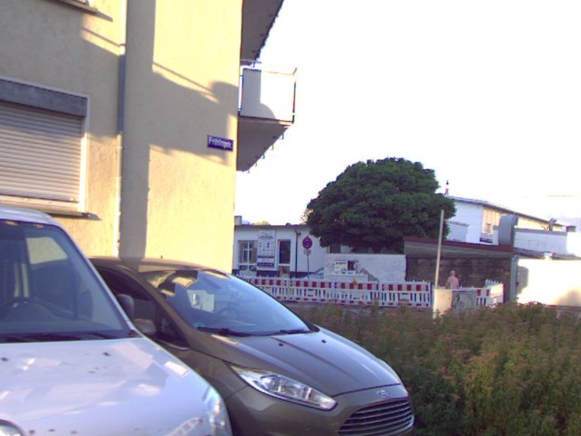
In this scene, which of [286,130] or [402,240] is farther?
[402,240]

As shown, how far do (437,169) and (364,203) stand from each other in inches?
197

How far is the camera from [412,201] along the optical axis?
121 ft

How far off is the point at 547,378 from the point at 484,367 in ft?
1.73

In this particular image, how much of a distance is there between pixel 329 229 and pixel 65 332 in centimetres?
3543

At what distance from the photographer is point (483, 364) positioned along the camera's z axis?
6.44 m

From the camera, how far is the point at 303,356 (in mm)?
4727

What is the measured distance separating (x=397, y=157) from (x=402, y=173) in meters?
2.26

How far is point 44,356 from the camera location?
3.13 m

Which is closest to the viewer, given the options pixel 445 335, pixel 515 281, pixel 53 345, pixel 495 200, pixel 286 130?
pixel 53 345

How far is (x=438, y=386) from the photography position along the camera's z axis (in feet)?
20.9

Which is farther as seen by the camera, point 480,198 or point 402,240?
point 480,198

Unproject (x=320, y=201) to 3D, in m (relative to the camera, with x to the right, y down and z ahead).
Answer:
(1.41, -0.78, 39.39)

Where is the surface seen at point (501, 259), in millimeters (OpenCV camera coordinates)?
(8803, 1826, 33870)

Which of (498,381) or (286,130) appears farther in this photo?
(286,130)

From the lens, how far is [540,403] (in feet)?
21.8

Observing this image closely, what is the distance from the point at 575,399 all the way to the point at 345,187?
3183cm

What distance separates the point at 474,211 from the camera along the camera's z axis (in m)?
57.8

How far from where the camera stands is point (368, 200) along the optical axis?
1472 inches

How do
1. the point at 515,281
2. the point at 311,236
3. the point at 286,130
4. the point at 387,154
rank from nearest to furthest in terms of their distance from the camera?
the point at 286,130 → the point at 515,281 → the point at 311,236 → the point at 387,154

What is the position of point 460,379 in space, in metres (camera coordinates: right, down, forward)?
(1.39, 1.33, 6.45)

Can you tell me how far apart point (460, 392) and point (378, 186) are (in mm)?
31612

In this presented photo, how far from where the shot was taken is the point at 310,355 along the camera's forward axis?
4751 mm
